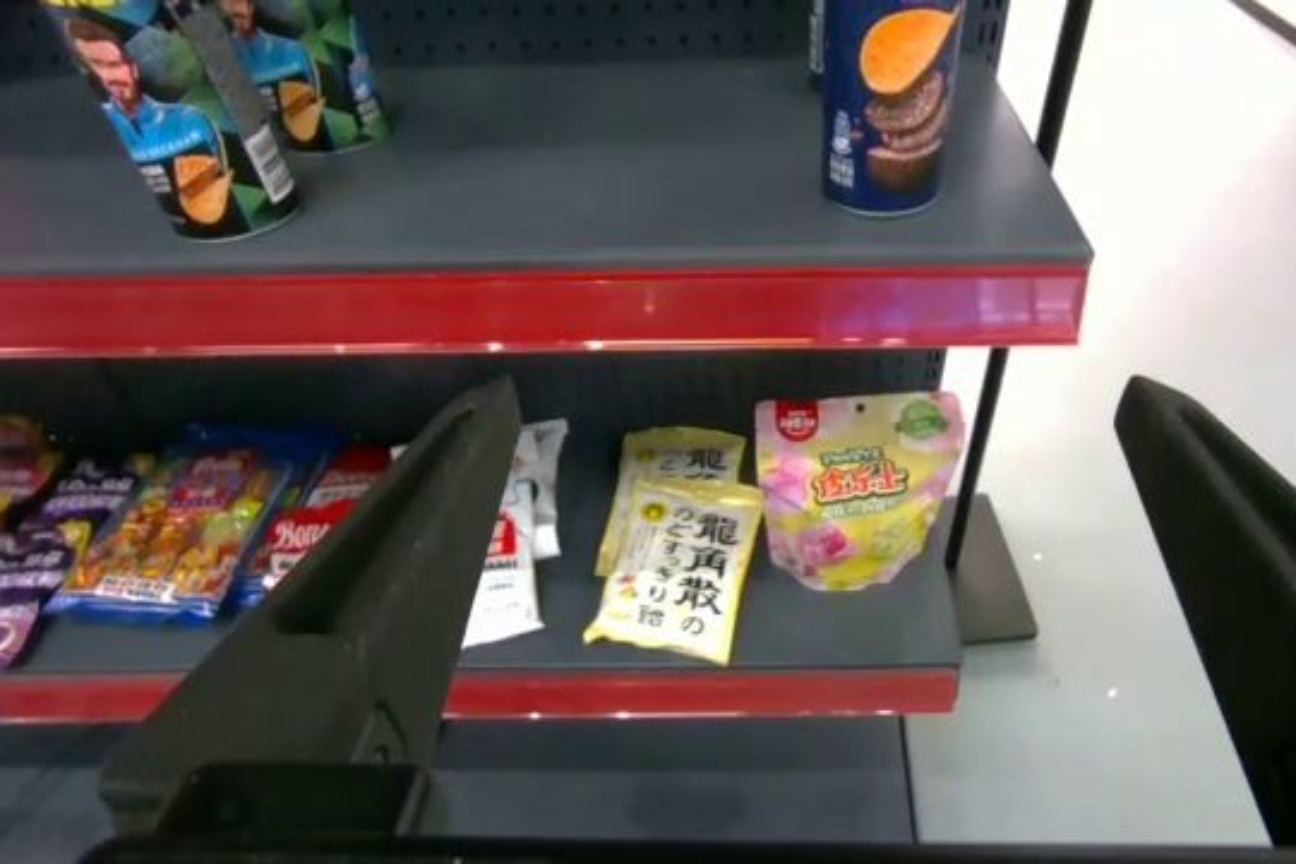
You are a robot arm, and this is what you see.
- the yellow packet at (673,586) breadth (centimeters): 11.8
